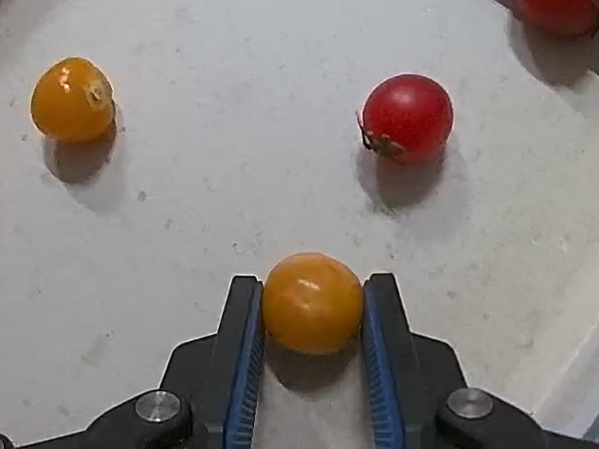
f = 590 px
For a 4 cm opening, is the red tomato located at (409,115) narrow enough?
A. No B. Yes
B. Yes

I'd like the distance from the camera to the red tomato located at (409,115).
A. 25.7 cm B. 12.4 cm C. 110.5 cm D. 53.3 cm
B. 12.4 cm

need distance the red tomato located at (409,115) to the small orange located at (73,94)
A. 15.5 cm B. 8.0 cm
B. 8.0 cm

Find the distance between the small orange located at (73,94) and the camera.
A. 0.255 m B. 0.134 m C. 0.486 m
B. 0.134 m

